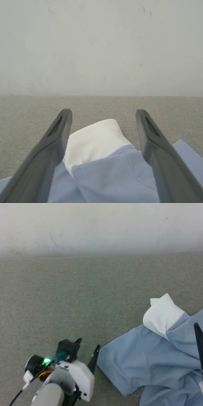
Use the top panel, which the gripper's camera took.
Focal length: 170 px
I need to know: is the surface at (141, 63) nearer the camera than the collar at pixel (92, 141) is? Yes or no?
No.
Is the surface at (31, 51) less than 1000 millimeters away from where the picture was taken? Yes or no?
Yes.
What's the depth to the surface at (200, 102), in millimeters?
About 395 millimeters.
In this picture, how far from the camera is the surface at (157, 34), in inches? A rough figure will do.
About 19 inches.
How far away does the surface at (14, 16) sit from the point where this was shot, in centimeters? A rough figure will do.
About 52 centimeters.
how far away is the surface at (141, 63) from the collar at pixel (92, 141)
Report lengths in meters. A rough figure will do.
About 0.37 meters.
